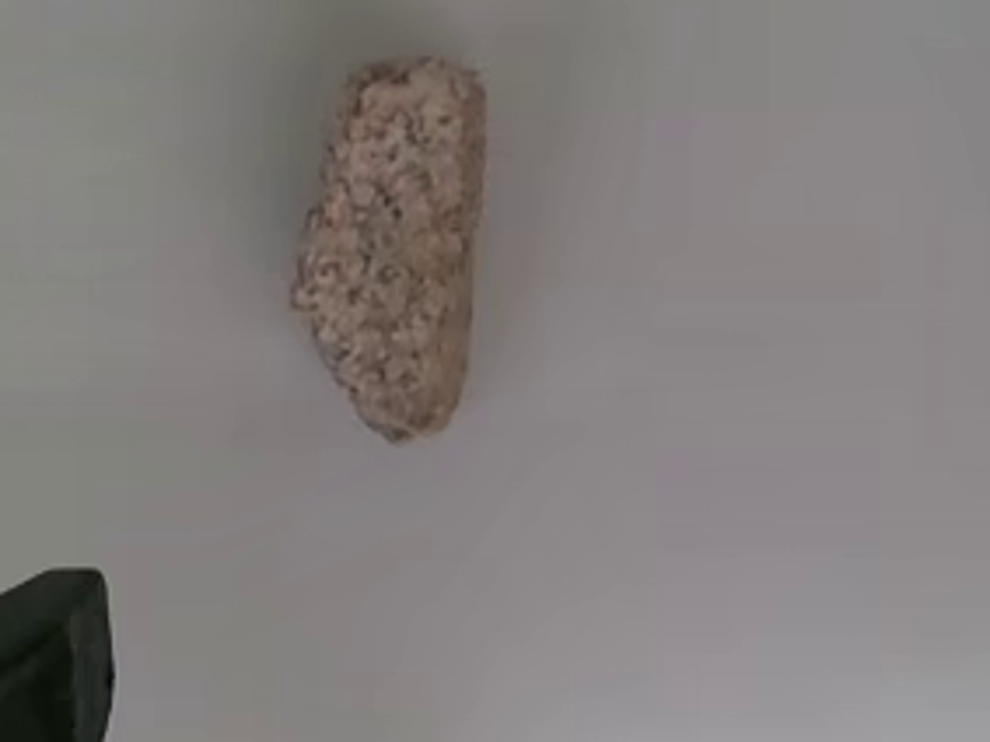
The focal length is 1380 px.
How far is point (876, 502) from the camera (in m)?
0.270
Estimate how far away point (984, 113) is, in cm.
25.9
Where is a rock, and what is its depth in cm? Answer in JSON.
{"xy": [383, 278], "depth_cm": 23.1}
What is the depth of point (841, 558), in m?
0.271
